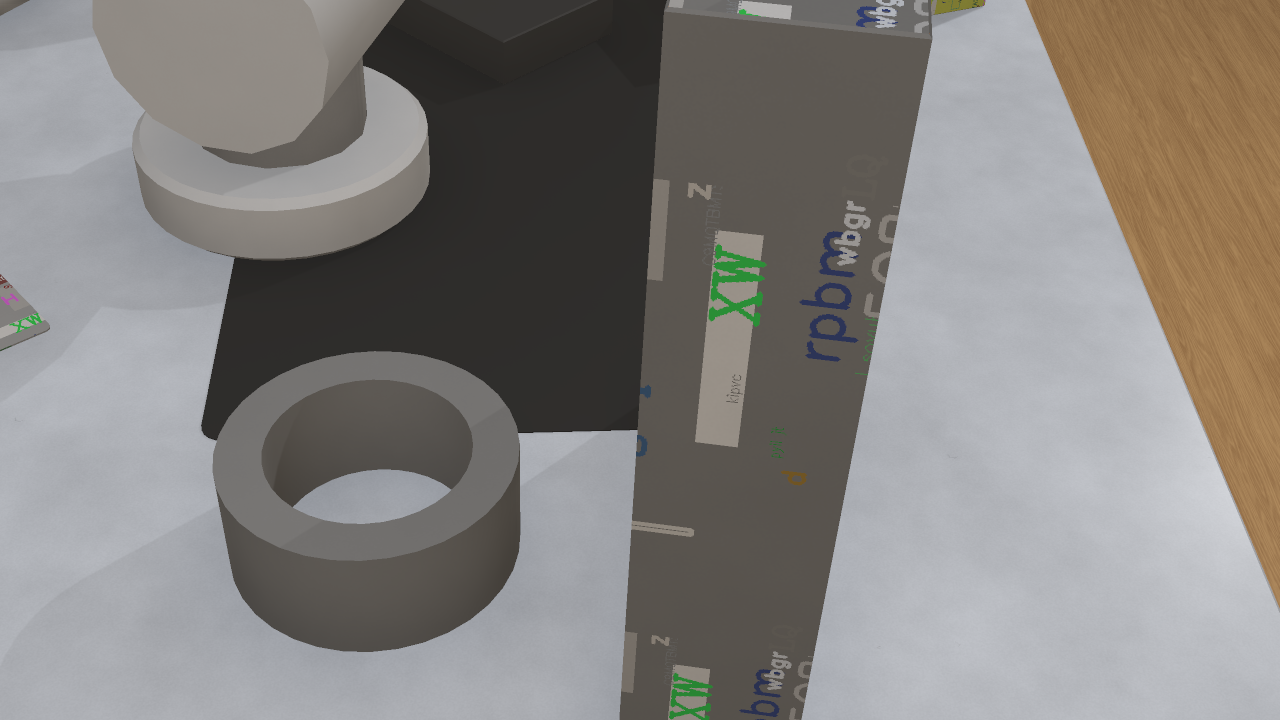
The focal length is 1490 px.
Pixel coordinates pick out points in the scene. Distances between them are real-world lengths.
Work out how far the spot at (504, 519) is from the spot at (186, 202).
Approximately 256 mm

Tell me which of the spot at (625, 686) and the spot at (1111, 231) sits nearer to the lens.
The spot at (625, 686)

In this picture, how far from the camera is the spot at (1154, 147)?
Approximately 2236 mm

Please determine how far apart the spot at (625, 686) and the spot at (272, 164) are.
Approximately 349 mm

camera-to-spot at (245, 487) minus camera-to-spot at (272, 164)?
Approximately -176 mm

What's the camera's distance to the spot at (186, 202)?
Approximately 687 mm

